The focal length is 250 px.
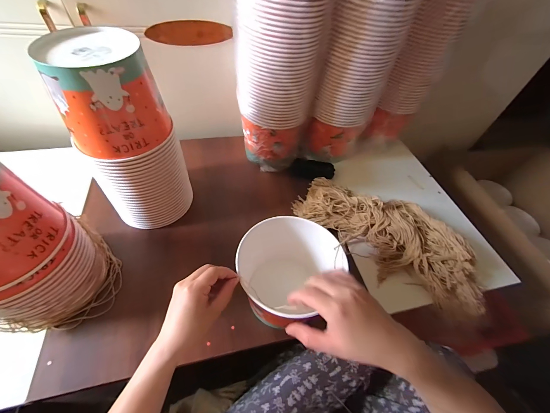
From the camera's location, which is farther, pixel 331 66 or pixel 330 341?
pixel 331 66

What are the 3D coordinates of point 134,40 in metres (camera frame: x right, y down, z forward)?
(-0.202, -0.240, 0.360)

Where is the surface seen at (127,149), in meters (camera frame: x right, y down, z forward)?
(-0.231, -0.090, 0.391)

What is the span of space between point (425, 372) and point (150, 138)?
481 mm

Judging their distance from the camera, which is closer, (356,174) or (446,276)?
(446,276)

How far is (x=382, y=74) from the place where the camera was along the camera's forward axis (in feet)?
1.724

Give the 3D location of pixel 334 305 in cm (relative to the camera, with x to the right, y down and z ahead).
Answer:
(6.1, 10.1, 25.4)

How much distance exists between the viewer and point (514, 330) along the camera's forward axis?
80.7 centimetres

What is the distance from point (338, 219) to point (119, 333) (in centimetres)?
46.3

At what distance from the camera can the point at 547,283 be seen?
2.308 feet

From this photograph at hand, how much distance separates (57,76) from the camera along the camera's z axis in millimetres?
307

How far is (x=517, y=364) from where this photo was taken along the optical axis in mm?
836

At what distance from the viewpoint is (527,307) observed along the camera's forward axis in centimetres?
75.7

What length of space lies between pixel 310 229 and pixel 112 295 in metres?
0.375

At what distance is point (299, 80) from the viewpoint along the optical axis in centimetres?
50.0

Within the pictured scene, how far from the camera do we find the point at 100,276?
1.499ft

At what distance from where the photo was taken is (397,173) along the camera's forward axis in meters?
0.736

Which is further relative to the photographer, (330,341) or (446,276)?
(446,276)

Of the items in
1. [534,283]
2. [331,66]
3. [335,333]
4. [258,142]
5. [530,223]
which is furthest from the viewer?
[530,223]

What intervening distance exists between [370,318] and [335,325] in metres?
0.036

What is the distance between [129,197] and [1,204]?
17.8 centimetres

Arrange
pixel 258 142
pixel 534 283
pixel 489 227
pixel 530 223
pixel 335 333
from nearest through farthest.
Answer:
1. pixel 335 333
2. pixel 258 142
3. pixel 534 283
4. pixel 489 227
5. pixel 530 223

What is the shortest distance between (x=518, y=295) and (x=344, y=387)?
719mm
